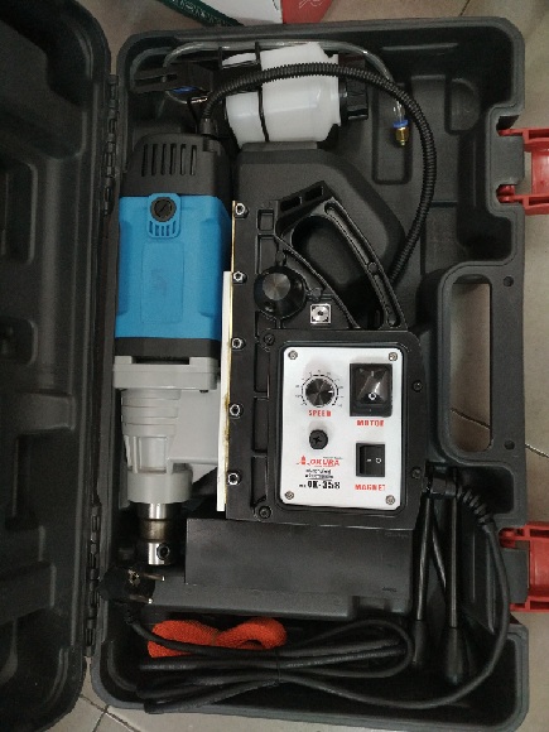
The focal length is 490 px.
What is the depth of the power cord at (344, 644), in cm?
39.7
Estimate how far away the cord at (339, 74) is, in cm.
38.5
